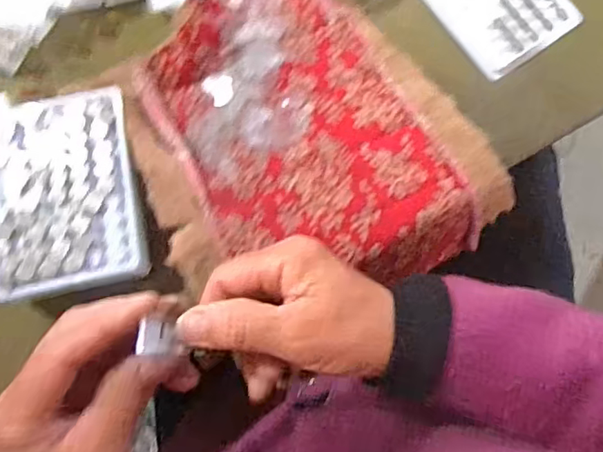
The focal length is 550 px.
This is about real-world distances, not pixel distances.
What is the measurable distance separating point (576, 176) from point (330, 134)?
35.62 inches

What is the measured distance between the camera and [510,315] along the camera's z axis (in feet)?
1.023

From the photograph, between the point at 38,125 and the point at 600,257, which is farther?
the point at 600,257

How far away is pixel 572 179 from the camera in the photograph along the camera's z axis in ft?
3.699

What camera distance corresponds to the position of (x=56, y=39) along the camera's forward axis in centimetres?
45.3

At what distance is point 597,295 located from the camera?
3.658ft

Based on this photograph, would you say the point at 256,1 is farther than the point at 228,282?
Yes

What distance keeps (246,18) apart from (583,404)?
0.352 metres

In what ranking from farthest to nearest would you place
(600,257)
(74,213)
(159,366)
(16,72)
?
(600,257), (16,72), (74,213), (159,366)

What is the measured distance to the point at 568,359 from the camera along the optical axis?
30.3 centimetres

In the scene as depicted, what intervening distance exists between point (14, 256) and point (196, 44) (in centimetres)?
19.4

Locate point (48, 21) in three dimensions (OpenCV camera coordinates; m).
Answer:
(-0.200, -0.165, 0.442)

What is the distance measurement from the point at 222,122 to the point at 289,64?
69 millimetres

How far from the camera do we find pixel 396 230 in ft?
1.340

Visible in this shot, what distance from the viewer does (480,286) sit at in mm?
320

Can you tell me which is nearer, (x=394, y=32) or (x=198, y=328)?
(x=198, y=328)

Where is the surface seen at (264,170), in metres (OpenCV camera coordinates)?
(-0.026, -0.043, 0.421)

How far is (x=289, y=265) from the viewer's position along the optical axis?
0.309 meters

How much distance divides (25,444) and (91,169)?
18.2 cm

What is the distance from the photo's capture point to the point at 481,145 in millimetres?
400

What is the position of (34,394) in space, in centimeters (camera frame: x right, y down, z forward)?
(-12.2, 7.5, 28.7)

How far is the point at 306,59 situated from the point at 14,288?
0.256 metres

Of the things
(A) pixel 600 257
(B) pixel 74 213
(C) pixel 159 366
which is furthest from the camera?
(A) pixel 600 257
